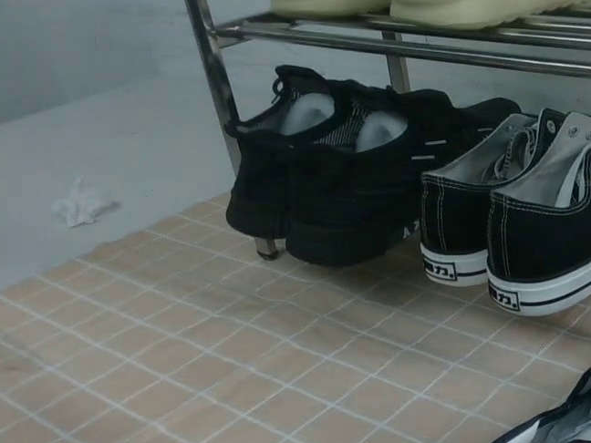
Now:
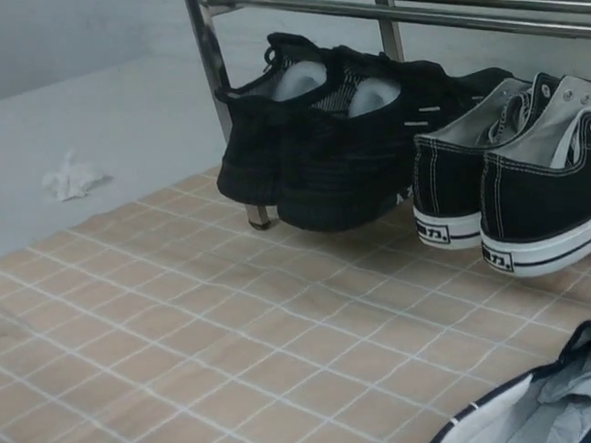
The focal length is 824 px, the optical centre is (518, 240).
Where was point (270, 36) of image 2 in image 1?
[278, 68]
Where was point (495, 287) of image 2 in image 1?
[502, 321]
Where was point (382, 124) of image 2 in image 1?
[389, 158]
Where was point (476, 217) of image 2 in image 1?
[483, 255]
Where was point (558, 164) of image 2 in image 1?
[563, 203]
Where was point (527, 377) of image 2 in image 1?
[534, 423]
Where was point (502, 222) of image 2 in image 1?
[509, 262]
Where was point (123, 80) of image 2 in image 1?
[130, 101]
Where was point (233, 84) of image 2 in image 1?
[242, 116]
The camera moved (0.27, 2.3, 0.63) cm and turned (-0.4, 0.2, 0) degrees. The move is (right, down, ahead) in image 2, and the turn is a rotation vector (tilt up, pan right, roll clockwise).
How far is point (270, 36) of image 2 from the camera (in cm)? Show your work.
Same point in image 1: (278, 68)
Lens distortion: small
Corrected for the turn = (278, 68) rotated by (0.4, -0.2, 0) degrees = (275, 62)
Shift in y = 62 - 36 = 26 px
Pixels from centre = 62 - 240 = -178 px
Depth = (focal length * move down - pixels from centre * move ahead) / shift = (824 * 2.3 - (-178) * 0.63) / 26 = (1895.2 - (-112.14)) / 26 = 2007.34 / 26 = 77.2 cm
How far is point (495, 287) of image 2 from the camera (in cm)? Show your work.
Same point in image 1: (502, 321)
Lens distortion: small
Corrected for the turn = (502, 321) rotated by (0.4, -0.2, 0) degrees = (499, 315)
Shift in y = 315 - 287 = 28 px
Pixels from centre = 315 - 240 = 75 px
Depth = (focal length * move down - pixels from centre * move ahead) / shift = (824 * 2.3 - 75 * 0.63) / 28 = (1895.2 - 47.25) / 28 = 1847.95 / 28 = 66.0 cm
